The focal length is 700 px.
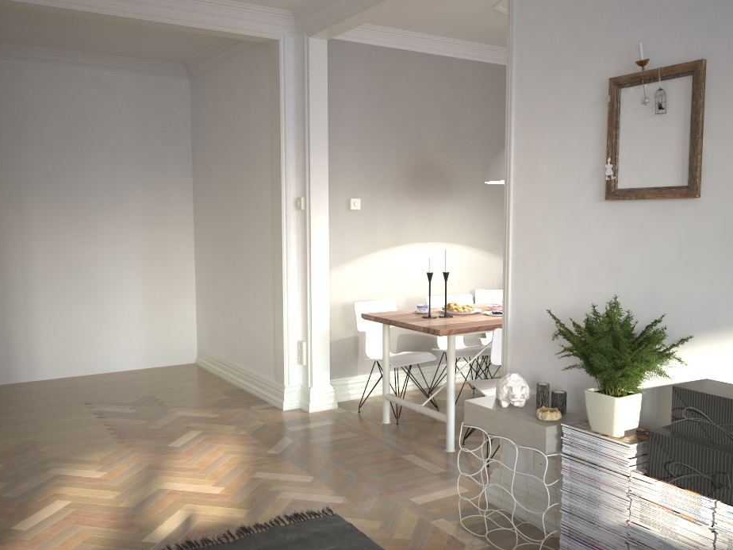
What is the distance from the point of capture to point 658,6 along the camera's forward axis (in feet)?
8.40

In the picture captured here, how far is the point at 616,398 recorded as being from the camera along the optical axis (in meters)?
2.47

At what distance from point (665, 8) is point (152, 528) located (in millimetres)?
2965

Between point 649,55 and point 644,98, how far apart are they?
154 millimetres

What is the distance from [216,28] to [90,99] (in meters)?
2.03

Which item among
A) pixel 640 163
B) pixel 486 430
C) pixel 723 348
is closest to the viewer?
pixel 723 348

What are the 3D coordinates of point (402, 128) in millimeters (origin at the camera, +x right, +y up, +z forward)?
(281, 1134, 5494)

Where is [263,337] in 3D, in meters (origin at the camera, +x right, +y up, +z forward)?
(-0.79, -0.48, 5.40)

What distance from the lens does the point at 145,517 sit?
3244 mm

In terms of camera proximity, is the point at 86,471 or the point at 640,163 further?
the point at 86,471

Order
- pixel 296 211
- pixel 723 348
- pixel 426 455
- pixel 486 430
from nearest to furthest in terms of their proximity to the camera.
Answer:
1. pixel 723 348
2. pixel 486 430
3. pixel 426 455
4. pixel 296 211

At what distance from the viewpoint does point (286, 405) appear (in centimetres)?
507

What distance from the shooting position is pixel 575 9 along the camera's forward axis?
113 inches

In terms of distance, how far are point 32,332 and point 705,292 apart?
17.7 feet

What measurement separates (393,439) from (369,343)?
0.89 meters

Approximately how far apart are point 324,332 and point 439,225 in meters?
1.39

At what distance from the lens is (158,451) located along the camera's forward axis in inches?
164

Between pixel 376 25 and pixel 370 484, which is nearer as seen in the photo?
pixel 370 484

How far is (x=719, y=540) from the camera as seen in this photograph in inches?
85.0

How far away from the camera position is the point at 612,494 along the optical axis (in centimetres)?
250

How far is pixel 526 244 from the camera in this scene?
3.17 m

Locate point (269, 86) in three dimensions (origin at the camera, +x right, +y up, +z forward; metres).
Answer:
(-0.70, 1.36, 5.11)

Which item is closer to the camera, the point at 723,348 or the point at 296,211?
the point at 723,348
